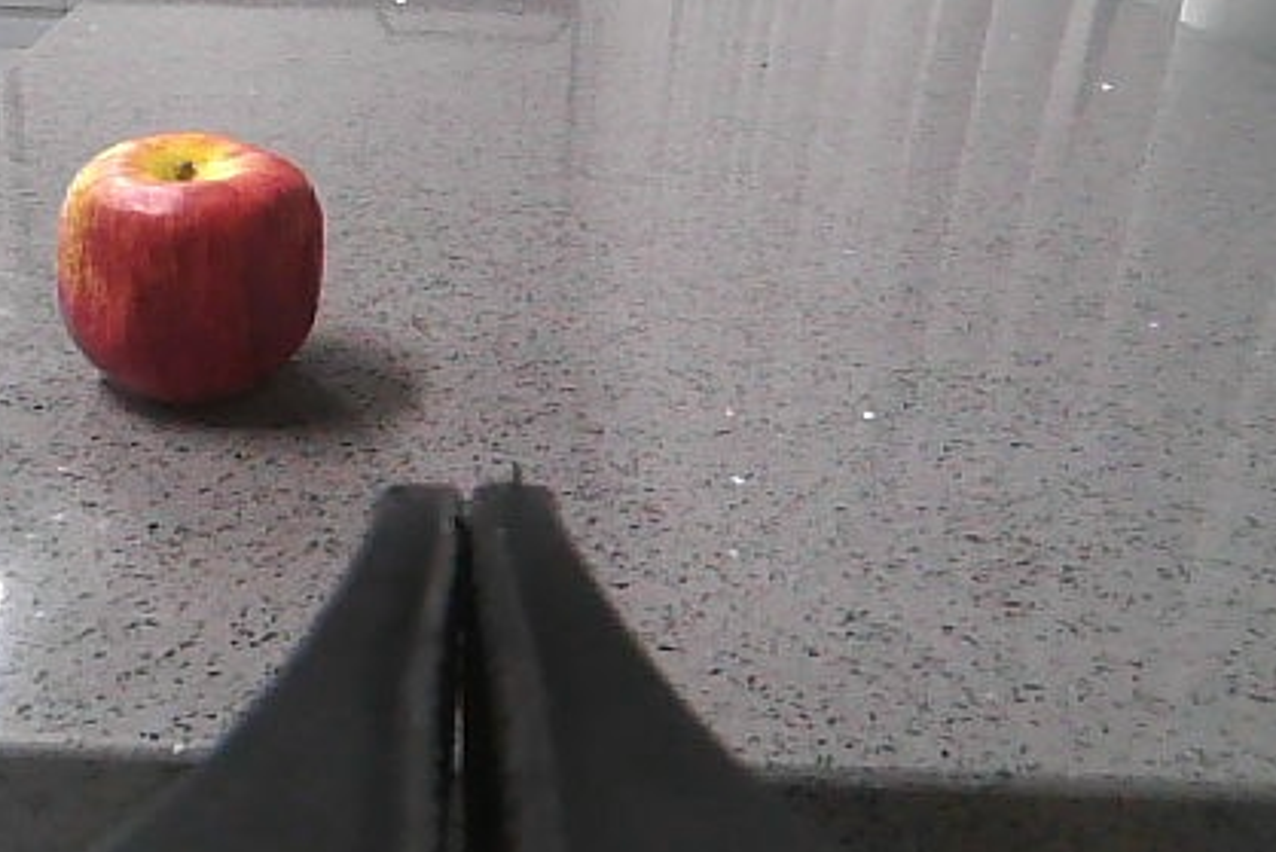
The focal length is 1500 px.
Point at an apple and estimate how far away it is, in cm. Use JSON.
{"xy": [190, 267], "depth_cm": 38.5}
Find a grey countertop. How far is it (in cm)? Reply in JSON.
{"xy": [871, 297], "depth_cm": 49.9}
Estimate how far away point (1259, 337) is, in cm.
48.0
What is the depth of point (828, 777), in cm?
28.9
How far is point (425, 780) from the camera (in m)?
0.079
